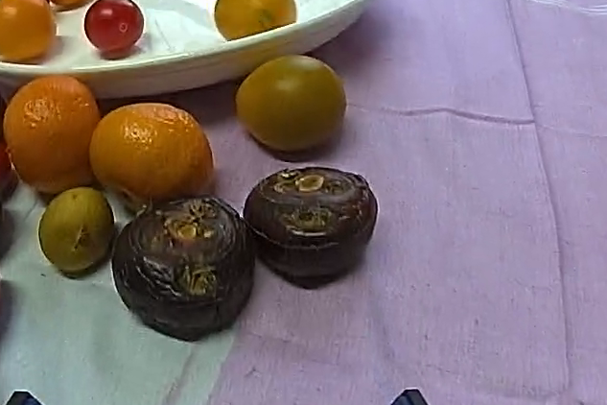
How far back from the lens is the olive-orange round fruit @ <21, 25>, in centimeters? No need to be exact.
approximately 27 centimeters
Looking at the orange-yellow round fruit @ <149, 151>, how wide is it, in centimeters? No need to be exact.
approximately 4 centimeters
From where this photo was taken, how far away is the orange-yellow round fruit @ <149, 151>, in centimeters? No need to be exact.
approximately 19 centimeters
